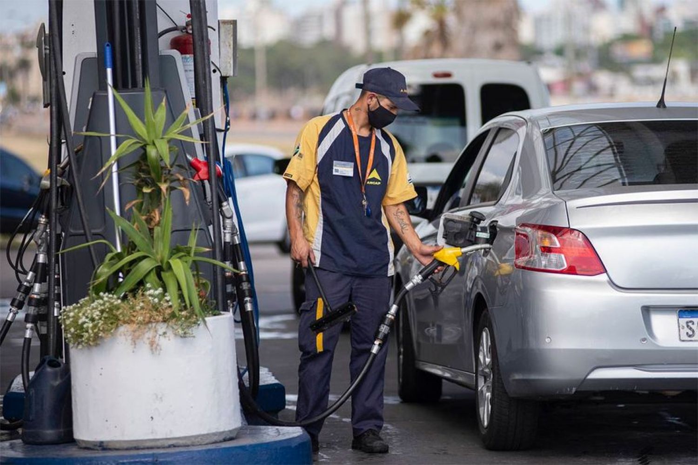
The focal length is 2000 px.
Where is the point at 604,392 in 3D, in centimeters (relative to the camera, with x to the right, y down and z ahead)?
(113, 71, 889)

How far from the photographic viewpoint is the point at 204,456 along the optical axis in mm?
7565

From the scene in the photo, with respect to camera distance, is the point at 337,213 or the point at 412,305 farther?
the point at 412,305

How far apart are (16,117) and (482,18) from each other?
1251 inches

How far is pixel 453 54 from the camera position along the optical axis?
37.0 meters

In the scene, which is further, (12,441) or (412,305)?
(412,305)

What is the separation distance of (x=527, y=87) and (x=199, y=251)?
10.3 metres

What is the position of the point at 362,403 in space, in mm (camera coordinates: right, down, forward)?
(64, 829, 9706)

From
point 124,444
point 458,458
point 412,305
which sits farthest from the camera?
point 412,305

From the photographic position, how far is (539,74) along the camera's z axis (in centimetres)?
1856

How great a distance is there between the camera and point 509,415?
369 inches

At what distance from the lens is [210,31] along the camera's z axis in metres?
11.0

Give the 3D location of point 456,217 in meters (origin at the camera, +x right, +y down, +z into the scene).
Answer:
(0.55, -0.08, 10.30)

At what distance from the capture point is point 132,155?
851 cm

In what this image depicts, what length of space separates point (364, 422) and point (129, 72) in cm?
216

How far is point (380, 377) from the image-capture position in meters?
9.76

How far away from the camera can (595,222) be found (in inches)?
344

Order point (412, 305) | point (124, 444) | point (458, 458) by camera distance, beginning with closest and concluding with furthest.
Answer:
point (124, 444)
point (458, 458)
point (412, 305)

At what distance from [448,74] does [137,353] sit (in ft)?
34.8

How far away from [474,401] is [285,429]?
4.32 metres

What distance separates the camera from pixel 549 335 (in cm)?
868

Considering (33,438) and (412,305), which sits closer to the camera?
(33,438)

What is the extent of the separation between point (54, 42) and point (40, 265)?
154 cm
